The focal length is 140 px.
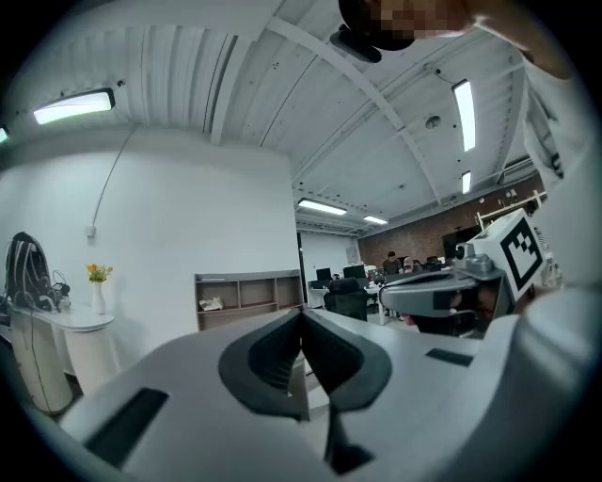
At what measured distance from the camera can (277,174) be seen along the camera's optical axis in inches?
64.68

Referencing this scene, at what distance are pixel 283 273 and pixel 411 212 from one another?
5.025m

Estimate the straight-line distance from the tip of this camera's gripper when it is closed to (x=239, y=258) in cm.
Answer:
119.7

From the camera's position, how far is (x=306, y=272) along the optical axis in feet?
13.013

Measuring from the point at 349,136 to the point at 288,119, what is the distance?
0.792 metres

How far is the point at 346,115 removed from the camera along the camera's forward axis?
1.290 m

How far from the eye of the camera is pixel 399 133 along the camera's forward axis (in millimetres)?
1294

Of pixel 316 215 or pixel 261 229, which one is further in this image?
pixel 316 215

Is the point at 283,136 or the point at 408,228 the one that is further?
the point at 408,228

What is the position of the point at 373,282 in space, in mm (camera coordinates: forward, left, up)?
(2769, -1546, -914)

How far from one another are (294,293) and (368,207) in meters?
3.557

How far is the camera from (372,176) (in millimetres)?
2472

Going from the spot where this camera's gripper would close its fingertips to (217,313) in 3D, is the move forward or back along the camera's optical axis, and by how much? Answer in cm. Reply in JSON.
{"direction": "forward", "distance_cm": 83.4}

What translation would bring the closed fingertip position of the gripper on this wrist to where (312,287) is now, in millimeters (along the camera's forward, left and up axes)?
(3931, -326, -1345)

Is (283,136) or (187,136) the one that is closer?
(187,136)

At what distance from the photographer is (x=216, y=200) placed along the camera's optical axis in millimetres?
1169

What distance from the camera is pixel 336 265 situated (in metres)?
4.603

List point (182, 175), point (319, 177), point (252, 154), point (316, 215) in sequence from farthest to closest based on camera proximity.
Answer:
point (316, 215) > point (319, 177) > point (252, 154) > point (182, 175)

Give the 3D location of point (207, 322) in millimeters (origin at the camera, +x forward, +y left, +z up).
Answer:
(881, 720, -632)

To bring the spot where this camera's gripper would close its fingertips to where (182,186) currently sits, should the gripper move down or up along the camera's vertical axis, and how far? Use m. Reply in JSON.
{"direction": "up", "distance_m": 0.533}

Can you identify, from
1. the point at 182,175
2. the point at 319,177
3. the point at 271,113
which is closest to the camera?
the point at 182,175

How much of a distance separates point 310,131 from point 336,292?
2016mm

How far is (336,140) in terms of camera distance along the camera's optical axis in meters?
1.652

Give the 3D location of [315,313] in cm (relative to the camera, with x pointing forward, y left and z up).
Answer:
(9.9, -1.1, -5.5)

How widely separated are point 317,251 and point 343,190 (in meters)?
2.074

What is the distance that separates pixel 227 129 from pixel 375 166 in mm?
2357

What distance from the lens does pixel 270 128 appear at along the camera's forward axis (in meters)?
1.411
